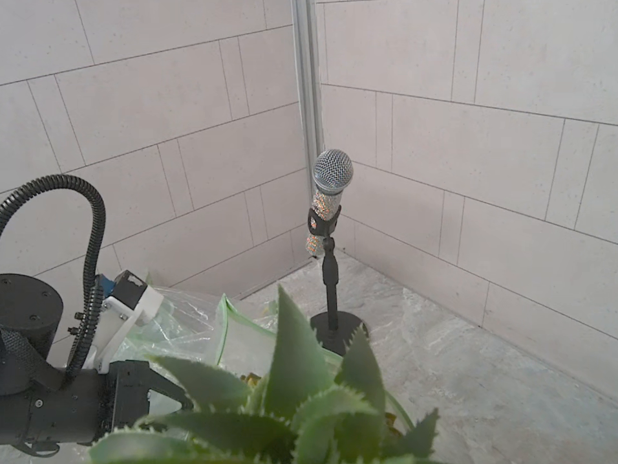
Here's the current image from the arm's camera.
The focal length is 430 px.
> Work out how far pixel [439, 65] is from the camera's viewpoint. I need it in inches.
That's 26 inches.
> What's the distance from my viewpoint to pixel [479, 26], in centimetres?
It's about 59 centimetres away.
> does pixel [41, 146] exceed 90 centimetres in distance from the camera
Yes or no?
no
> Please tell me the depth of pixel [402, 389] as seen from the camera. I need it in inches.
It's about 25 inches away.
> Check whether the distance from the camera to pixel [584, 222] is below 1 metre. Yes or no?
yes
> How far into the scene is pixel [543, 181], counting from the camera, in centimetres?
Around 60 centimetres.
